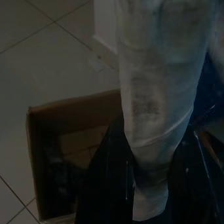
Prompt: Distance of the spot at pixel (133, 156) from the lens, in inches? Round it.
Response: ~3 inches.

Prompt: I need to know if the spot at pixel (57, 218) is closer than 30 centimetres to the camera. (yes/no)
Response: No.

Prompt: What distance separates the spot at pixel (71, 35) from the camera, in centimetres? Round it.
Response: ~100 centimetres.

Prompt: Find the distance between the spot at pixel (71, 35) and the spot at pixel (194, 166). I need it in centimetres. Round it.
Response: ~100 centimetres.

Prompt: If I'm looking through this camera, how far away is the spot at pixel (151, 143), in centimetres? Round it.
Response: ~7 centimetres.

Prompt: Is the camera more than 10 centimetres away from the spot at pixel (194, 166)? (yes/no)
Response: No.

